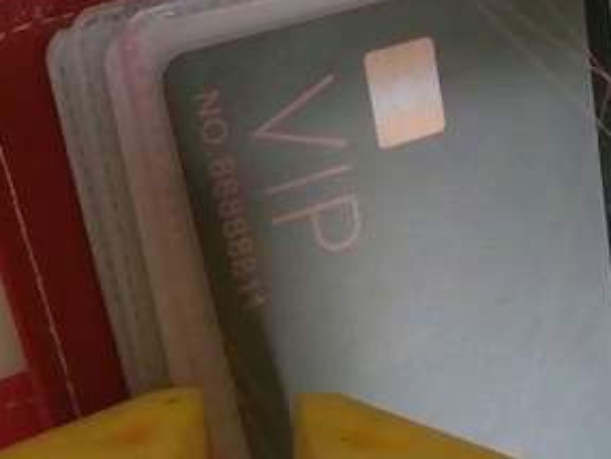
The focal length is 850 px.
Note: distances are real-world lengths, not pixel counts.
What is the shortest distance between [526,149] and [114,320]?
0.169ft

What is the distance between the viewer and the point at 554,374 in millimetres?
114

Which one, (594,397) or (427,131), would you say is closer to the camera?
(427,131)

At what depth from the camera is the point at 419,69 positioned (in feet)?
0.308

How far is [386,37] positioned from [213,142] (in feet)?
0.074

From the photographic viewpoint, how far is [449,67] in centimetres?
9.5

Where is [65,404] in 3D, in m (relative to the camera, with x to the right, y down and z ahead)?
(-0.026, 0.019, 0.093)

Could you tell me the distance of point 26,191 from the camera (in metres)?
0.084

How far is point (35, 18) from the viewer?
0.081 m

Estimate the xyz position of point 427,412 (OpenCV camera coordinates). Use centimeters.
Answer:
(1.5, 2.2, 10.8)

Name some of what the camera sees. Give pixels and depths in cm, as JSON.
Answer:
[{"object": "grey VIP card", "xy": [410, 226], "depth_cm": 9.9}]

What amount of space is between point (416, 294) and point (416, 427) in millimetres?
22

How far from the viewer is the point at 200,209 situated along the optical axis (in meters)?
0.088

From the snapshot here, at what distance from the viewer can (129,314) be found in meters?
0.090

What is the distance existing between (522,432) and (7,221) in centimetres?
7.0

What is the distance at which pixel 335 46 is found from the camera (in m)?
0.090

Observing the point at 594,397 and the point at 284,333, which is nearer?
the point at 284,333
